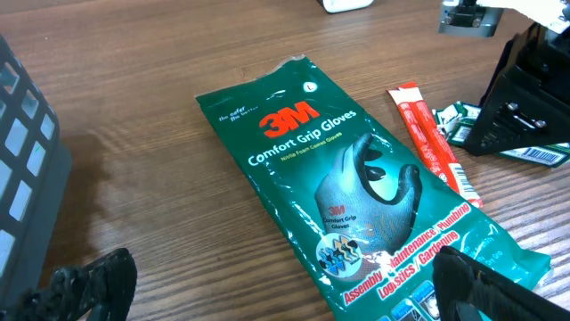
[request] Gripper pointing at the packet at [367, 213] with under 5 cm of offset from its axis?
[reply] no
[request] how far do I still have to push forward to be even with the packet at [367, 213]
(Unit: centimetres)
[reply] 10.7 cm
